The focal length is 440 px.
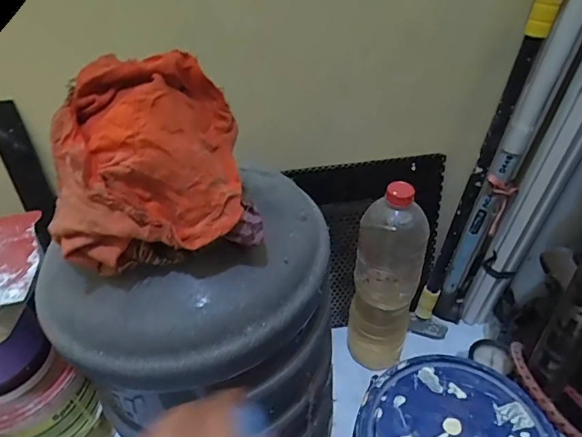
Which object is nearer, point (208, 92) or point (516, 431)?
point (208, 92)

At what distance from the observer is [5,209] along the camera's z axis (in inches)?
28.06

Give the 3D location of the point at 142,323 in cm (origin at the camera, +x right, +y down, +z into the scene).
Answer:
(-10.5, 7.4, 30.6)

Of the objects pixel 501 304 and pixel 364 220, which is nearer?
pixel 364 220

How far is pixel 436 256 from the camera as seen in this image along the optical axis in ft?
2.22

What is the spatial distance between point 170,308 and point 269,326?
7.3 cm

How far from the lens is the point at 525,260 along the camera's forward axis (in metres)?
0.64

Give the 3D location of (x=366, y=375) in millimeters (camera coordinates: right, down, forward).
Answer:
(115, 238, 660)

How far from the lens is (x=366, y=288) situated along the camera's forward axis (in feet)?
1.87

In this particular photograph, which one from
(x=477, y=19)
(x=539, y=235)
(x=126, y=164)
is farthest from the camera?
(x=539, y=235)

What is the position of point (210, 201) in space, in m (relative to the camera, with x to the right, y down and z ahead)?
(-0.054, -0.012, 0.292)

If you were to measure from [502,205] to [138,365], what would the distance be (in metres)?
0.47

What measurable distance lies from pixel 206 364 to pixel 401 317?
366 millimetres

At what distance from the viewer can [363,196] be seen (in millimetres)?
614

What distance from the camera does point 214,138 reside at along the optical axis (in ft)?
1.03

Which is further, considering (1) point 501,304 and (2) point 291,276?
(1) point 501,304

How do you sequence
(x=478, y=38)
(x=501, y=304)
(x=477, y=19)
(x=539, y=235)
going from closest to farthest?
(x=477, y=19) < (x=478, y=38) < (x=539, y=235) < (x=501, y=304)

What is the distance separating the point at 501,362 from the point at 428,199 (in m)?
0.23

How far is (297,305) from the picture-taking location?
342 mm

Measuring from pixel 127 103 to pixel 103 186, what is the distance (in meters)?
0.06

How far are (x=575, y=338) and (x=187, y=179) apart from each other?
0.35 metres

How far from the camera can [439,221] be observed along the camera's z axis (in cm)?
64.4

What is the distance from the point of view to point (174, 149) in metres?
0.28
